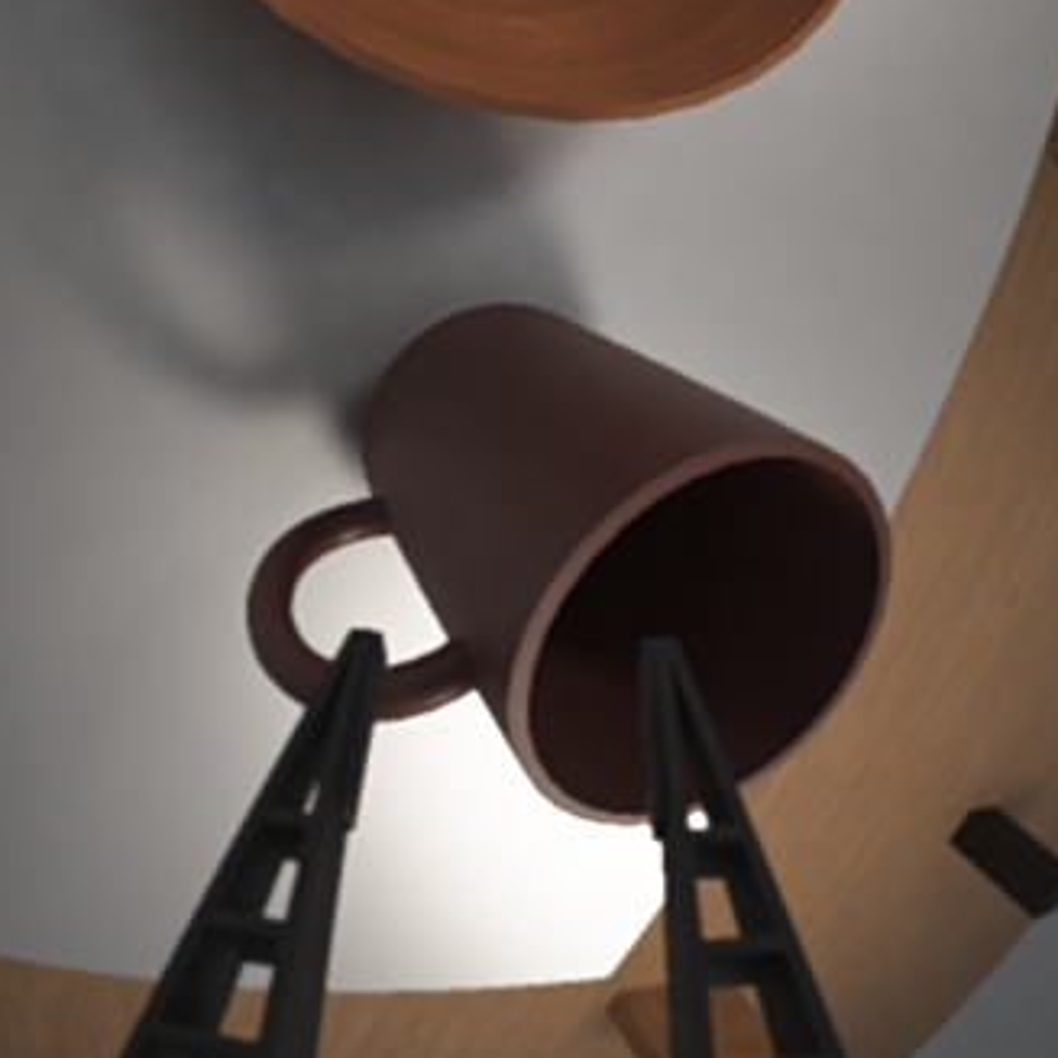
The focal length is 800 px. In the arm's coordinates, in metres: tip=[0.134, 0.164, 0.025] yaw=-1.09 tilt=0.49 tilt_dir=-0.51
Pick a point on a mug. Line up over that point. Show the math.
Mug: at (535, 493)
Going straight down, the gripper lands at: (339, 376)
Gap right in the picture ≈ 0.016 m
Gap up in the picture ≈ 0.005 m, after correcting for the viewing angle (in raw pixels, the point is below the landing spot)
Picture right, in the arm's axes = (cos(yaw), sin(yaw)) = (cos(-1.09), sin(-1.09)) = (0.462, -0.887)
Picture up, in the arm's axes = (-sin(yaw), cos(yaw)) = (0.887, 0.462)
Move = gap right × picture right + gap up × picture up = 0.016 × (0.462, -0.887) + 0.005 × (0.887, 0.462) = (0.012, -0.012) m
New position = tip + move = (0.134, 0.164) + (0.012, -0.012) = (0.146, 0.152) m
Length of the move = √(0.012² + (-0.012)²) = 0.017 m
Lined up already (within 0.02 m)? 0.017 < 0.02, so yes
